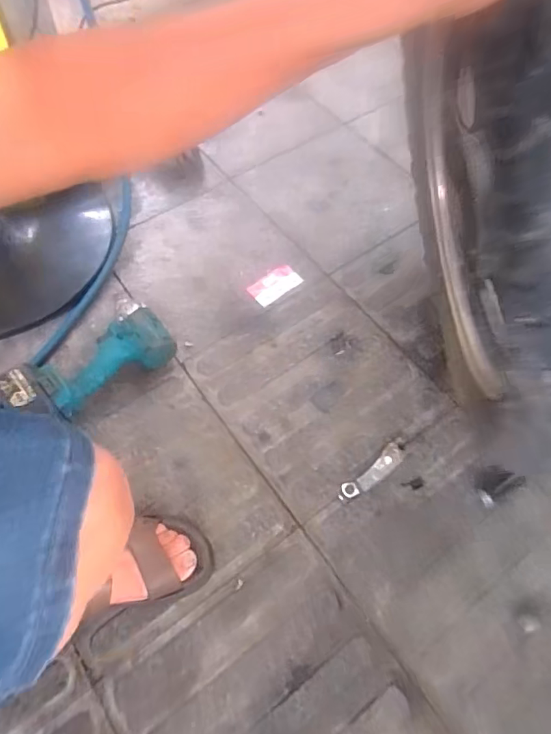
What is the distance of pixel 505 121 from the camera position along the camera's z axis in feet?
1.000

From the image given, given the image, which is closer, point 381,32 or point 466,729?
point 381,32

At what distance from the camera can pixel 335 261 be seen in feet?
2.825

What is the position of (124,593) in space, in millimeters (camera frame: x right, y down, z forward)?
(-174, 255, 554)

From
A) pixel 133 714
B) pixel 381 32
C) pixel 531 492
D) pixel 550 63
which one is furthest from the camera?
pixel 531 492

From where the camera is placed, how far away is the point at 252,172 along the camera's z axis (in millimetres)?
946

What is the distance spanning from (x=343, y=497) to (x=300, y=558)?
9.8 cm

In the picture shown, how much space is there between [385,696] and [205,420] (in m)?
0.394

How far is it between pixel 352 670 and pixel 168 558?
9.66 inches

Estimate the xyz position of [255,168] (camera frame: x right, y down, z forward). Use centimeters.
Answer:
(-4.4, -39.7, 95.2)

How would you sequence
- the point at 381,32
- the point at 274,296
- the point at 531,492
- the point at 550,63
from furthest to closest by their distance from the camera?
the point at 274,296 → the point at 531,492 → the point at 381,32 → the point at 550,63

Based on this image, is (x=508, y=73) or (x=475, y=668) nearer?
(x=508, y=73)

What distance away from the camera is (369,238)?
891 millimetres

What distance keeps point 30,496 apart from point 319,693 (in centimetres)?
50.7

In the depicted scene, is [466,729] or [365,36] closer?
[365,36]

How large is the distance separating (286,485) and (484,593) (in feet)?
0.883

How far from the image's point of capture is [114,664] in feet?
1.876

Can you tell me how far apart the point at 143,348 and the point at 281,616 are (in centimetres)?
39.9

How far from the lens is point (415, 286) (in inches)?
33.43

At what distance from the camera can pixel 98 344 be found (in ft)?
2.372

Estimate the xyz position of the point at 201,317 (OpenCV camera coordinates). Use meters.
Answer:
(-0.127, -0.085, 0.808)

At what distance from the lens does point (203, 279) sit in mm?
841

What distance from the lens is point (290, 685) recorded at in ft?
1.859
